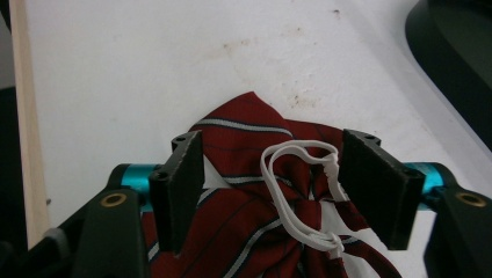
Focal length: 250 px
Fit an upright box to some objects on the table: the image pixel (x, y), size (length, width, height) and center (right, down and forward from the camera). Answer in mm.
1. black plastic object: [386, 192]; [53, 9, 81]; [53, 26, 124] mm

